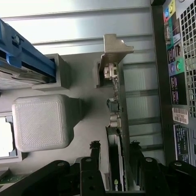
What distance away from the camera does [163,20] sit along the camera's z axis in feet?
0.687

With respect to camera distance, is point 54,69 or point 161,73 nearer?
point 54,69

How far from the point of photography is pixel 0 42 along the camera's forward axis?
82 millimetres

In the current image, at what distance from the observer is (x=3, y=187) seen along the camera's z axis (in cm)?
22.2

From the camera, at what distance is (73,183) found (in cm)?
9.6

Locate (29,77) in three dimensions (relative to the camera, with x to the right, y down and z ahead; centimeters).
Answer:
(-6.2, -1.9, 14.8)

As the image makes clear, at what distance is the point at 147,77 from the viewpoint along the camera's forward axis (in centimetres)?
22.7

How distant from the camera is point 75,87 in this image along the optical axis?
0.225m

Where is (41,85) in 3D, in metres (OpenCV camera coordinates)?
(-0.064, -0.014, 0.185)

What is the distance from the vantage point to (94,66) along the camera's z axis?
186 mm

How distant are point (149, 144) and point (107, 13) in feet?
0.645

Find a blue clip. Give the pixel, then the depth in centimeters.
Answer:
(13,45), 9.6 centimeters

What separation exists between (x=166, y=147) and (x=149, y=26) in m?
0.170

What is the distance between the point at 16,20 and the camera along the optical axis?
234 mm

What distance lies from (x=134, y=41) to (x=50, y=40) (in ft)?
0.395

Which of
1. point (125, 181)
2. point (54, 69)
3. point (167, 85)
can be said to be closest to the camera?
point (125, 181)

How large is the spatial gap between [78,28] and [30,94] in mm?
114

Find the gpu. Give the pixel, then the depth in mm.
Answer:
[115, 163], 147 mm

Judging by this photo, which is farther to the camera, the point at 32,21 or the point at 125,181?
the point at 32,21
